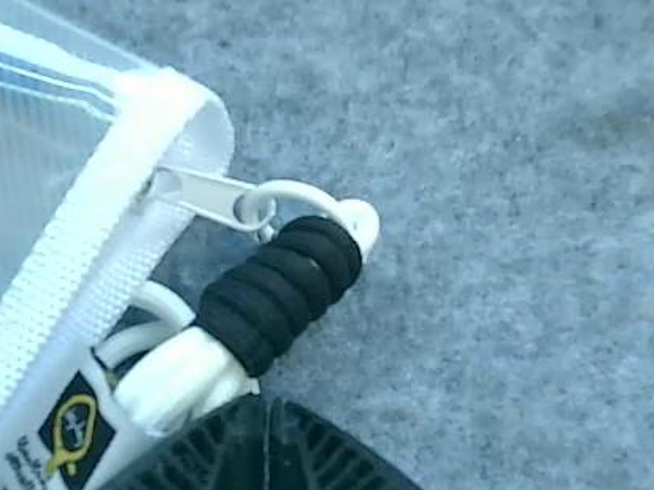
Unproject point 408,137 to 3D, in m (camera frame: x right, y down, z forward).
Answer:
(0.017, -0.023, 0.153)

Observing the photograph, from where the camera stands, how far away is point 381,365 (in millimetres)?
141

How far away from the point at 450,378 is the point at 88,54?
104 mm

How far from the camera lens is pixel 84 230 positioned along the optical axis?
0.117 m

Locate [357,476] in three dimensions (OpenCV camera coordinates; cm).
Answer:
(0.4, 3.3, 10.1)

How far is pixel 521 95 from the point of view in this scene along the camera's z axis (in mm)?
155

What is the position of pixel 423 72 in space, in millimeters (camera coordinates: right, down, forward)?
(21, -37, 157)

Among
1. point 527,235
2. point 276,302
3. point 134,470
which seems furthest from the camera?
point 527,235

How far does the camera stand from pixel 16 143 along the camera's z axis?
15.1cm

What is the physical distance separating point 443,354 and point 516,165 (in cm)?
4.3

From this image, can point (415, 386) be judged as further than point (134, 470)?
Yes

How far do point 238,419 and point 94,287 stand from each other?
3.4cm

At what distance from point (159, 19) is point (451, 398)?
0.104m

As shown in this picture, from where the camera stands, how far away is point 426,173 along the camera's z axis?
0.495 ft

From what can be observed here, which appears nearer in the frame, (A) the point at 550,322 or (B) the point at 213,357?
(B) the point at 213,357

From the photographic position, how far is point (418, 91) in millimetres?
156

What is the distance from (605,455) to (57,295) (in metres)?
0.103

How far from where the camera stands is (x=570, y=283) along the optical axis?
5.65 inches

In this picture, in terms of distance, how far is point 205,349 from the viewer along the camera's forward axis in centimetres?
12.0

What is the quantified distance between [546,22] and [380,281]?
0.068 meters

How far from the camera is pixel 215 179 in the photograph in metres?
0.137

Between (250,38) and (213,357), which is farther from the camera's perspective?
(250,38)

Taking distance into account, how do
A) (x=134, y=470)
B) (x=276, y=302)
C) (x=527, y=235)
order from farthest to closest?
(x=527, y=235) → (x=276, y=302) → (x=134, y=470)
